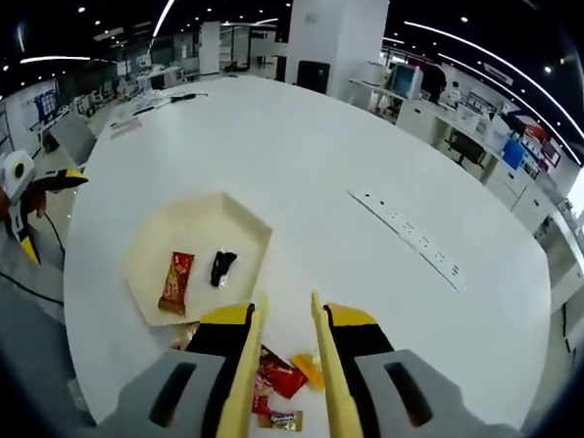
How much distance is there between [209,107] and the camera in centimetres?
73.7

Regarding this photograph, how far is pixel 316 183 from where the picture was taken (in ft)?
1.343

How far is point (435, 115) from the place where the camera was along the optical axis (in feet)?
4.947

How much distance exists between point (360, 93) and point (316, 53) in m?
0.909

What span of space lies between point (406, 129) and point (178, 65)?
5.982 metres

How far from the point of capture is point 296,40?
7.510ft

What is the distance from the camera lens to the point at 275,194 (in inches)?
14.73

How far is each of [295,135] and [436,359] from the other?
23.96 inches

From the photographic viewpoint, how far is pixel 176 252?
9.61 inches

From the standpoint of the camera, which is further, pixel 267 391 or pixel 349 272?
pixel 349 272

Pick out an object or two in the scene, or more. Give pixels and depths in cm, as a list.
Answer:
- red-wrapped bar [177,279]: 21.9 cm
- loose wrapped snacks [279,379]: 16.2 cm

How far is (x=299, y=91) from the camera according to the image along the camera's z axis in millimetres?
1028

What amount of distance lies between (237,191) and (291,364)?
0.296 meters

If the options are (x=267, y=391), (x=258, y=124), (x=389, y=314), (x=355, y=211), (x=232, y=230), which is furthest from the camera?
(x=258, y=124)

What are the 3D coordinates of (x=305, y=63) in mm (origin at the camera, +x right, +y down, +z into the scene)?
(177, -2043, 2155)

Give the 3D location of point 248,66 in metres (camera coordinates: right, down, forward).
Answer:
(-1.308, -4.590, 4.889)

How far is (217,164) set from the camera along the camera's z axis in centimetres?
43.2

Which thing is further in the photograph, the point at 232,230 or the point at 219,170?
the point at 219,170
